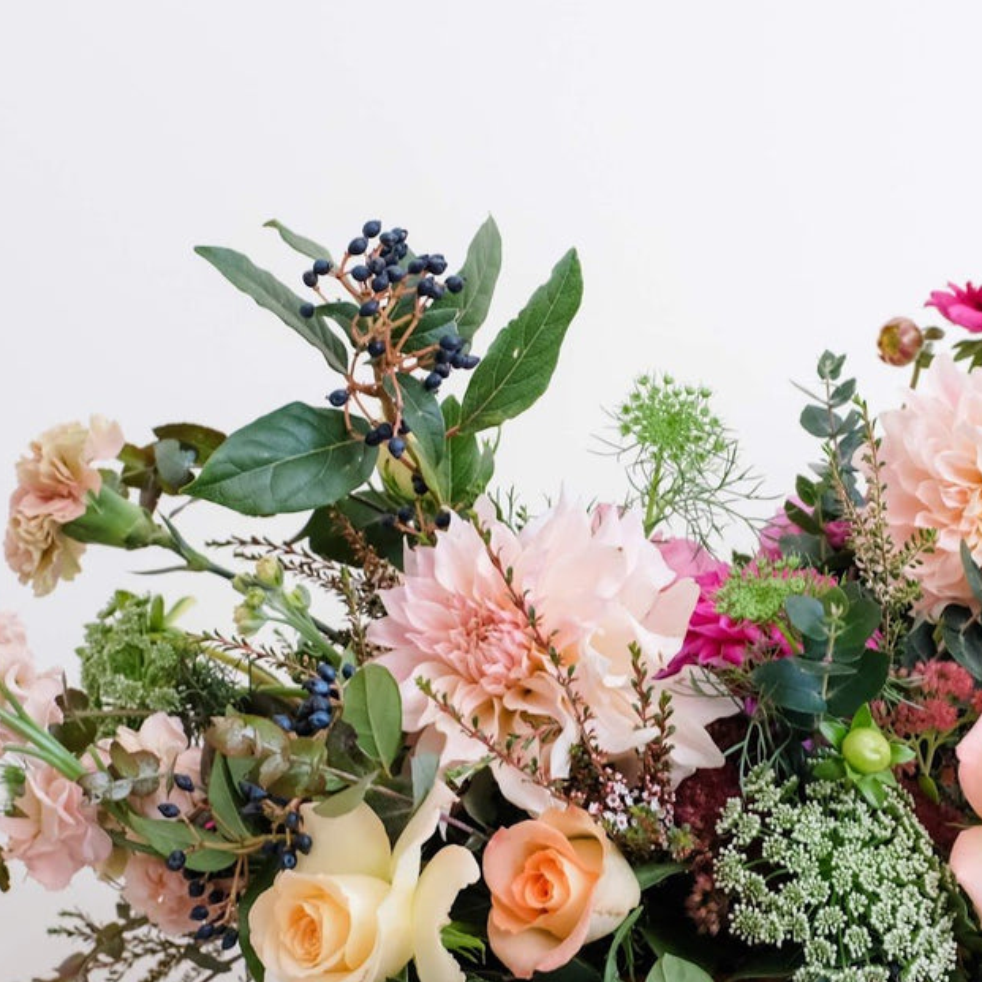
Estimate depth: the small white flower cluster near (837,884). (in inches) Depth: 34.7 inches.
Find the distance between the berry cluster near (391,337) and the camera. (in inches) That's 35.8 inches.
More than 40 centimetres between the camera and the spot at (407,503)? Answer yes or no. Yes
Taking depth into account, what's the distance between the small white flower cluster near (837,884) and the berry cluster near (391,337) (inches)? I get 9.5 inches.
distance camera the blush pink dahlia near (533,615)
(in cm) I'd estimate 88.1 centimetres.
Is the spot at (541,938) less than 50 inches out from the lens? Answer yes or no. Yes
